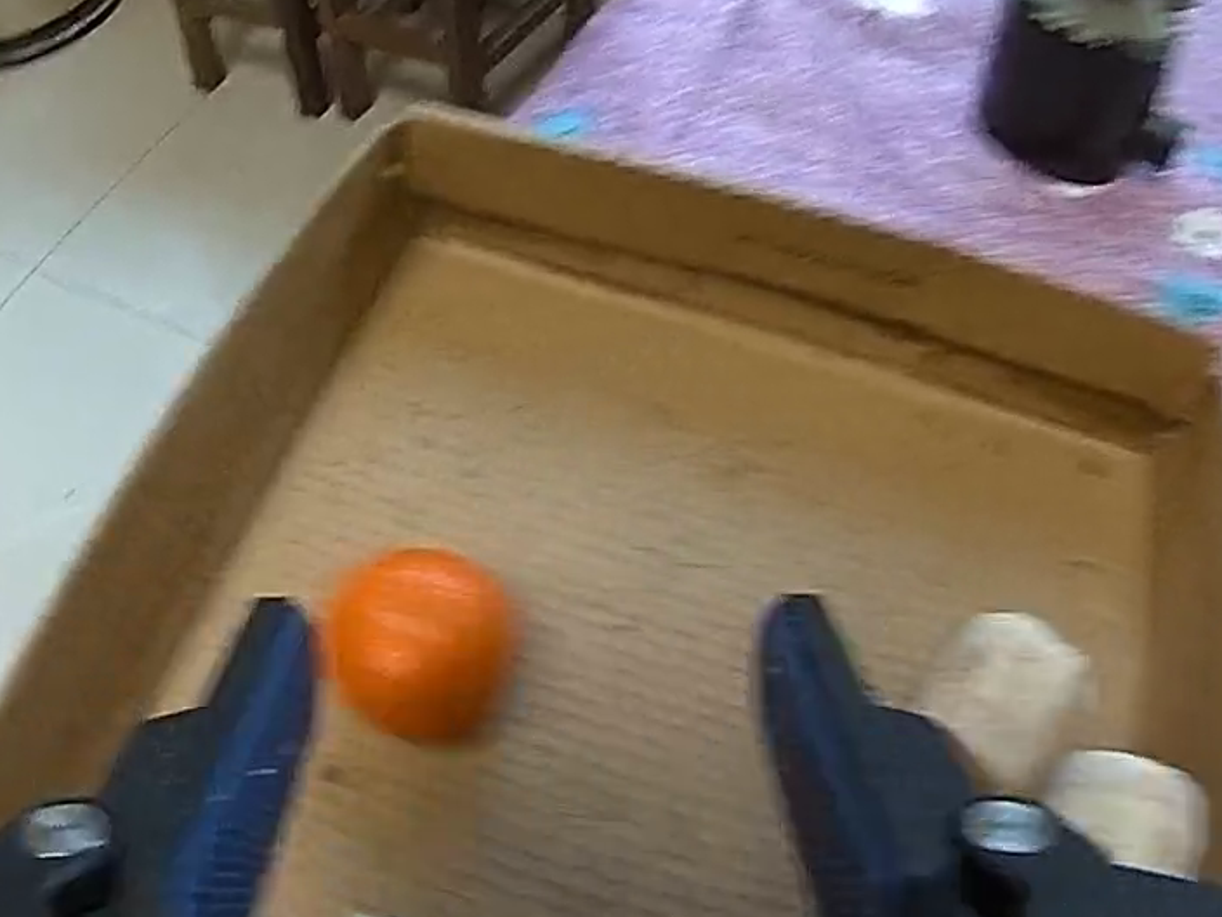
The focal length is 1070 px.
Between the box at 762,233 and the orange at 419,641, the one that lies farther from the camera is the box.
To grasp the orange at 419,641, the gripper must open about 3.5 centimeters.
